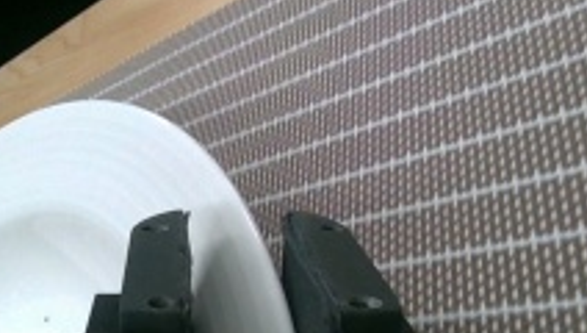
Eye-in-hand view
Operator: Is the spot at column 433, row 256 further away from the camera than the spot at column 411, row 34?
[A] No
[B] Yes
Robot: [A]
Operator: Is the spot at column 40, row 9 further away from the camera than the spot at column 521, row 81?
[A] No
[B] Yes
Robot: [B]
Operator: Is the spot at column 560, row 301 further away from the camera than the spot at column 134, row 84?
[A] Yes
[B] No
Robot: [B]
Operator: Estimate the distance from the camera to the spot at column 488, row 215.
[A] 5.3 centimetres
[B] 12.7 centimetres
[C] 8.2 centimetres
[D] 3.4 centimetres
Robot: [B]
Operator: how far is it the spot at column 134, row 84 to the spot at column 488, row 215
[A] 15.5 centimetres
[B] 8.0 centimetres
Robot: [A]
